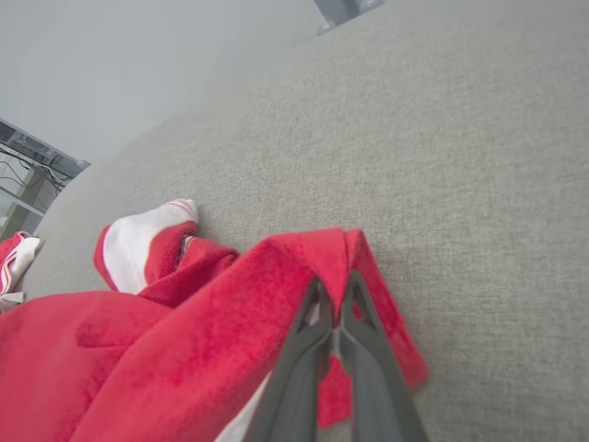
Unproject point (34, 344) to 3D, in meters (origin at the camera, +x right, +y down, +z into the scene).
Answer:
(-0.119, 0.057, 0.155)

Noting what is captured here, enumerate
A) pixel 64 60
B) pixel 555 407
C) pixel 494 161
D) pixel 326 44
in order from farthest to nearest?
pixel 64 60, pixel 326 44, pixel 494 161, pixel 555 407

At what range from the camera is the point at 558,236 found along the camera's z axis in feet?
0.307

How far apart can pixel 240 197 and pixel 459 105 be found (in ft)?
0.437

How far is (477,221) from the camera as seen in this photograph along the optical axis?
4.40 inches

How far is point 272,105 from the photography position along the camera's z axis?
0.252 meters

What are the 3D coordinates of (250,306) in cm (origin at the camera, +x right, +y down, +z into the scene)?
(-1.5, 2.9, 11.1)

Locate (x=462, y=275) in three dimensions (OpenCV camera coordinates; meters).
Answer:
(0.057, 0.018, 0.106)

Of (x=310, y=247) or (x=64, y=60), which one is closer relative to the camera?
(x=310, y=247)

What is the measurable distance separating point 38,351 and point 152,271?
0.060 m

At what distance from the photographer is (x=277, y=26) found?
56.6 centimetres

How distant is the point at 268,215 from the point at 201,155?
124mm

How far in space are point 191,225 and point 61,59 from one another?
2.507 feet

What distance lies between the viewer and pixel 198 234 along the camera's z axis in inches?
8.62

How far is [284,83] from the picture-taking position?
262mm

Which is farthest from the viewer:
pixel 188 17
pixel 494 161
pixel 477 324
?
pixel 188 17

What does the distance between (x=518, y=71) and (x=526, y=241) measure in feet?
0.268

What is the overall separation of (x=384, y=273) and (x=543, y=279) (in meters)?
0.053

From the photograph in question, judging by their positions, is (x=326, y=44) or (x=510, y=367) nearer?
(x=510, y=367)

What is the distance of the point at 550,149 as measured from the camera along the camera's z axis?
10.9 cm

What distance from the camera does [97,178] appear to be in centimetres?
46.5

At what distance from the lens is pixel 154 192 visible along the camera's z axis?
0.989 ft

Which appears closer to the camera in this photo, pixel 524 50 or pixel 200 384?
pixel 200 384
